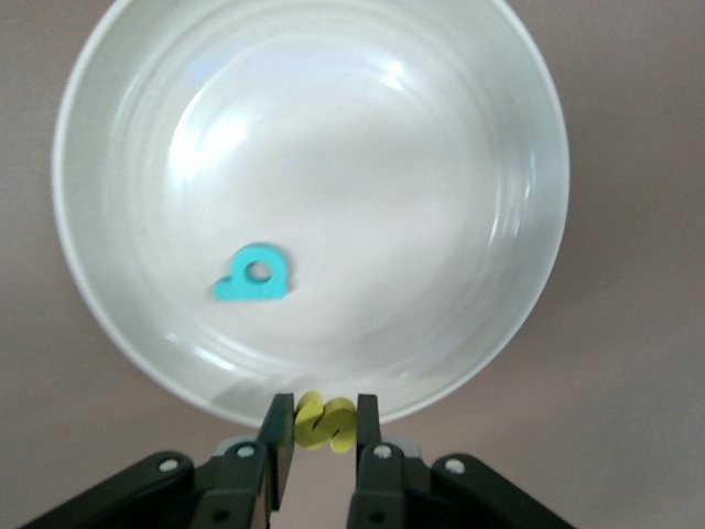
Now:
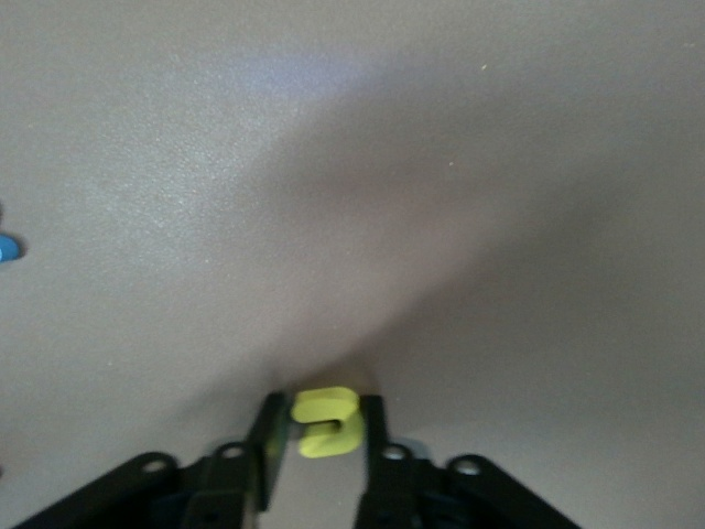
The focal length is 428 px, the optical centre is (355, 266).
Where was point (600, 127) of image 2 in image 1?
out of view
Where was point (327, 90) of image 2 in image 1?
out of view
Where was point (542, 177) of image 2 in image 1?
out of view
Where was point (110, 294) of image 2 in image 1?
out of view
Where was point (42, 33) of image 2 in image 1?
out of view
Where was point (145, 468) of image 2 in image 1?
on the gripper
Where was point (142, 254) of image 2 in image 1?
out of view
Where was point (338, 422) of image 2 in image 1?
moved
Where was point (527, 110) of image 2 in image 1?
out of view
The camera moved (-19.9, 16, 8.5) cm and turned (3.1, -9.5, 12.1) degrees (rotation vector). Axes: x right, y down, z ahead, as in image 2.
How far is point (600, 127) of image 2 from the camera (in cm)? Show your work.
Same point in image 1: out of view, so can't triangulate
Depth ≈ 13.7 cm
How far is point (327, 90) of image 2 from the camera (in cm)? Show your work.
Same point in image 1: out of view, so can't triangulate
Depth ≈ 13.5 cm
